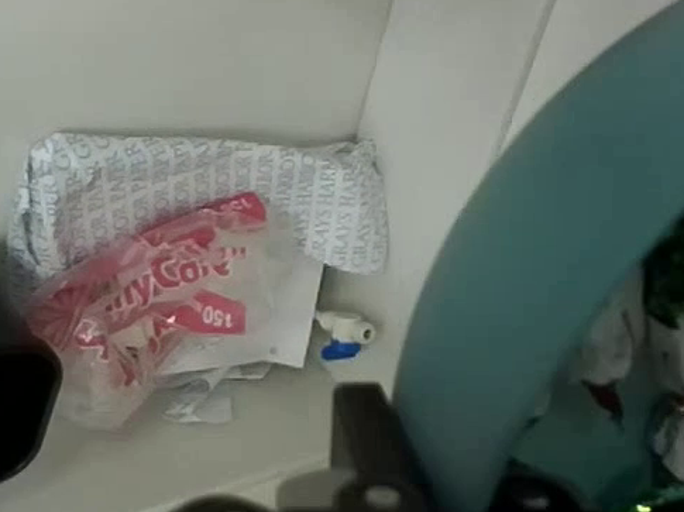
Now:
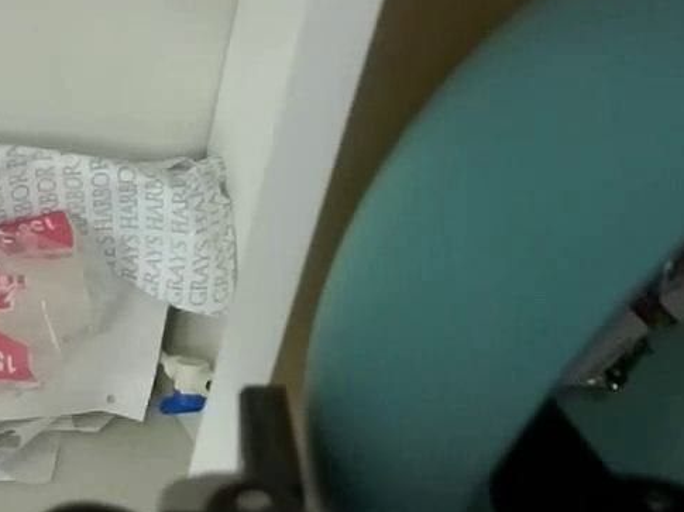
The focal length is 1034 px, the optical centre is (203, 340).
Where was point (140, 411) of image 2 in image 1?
[299, 359]
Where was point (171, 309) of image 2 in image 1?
[328, 272]
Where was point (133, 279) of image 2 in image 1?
[302, 247]
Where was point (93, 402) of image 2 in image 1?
[259, 353]
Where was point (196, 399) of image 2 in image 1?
[353, 346]
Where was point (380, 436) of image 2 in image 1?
moved
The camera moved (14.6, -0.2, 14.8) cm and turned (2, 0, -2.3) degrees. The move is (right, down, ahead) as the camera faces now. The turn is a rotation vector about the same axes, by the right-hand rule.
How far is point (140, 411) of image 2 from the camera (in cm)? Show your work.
In image 1: (299, 359)
Lens distortion: small
With the camera's turn undone = (299, 359) rotated by (-2, 0, 2.3) degrees = (298, 399)
Disparity in x = 298 - 140 = 158 px
Pixels from centre = 298 - 203 = 95 px
Depth = (focal length * move right - pixels from centre * move ahead) / disparity = (1034 * 14.6 - 95 * 14.8) / 158 = (15096.4 - 1406) / 158 = 13690.4 / 158 = 86.6 cm
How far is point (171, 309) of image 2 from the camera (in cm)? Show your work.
In image 1: (328, 272)
Lens distortion: small
With the camera's turn undone = (328, 272) rotated by (-2, 0, 2.3) degrees = (330, 313)
Disparity in x = 330 - 171 = 159 px
Pixels from centre = 330 - 203 = 127 px
Depth = (focal length * move right - pixels from centre * move ahead) / disparity = (1034 * 14.6 - 127 * 14.8) / 159 = (15096.4 - 1879.6) / 159 = 13216.8 / 159 = 83.1 cm
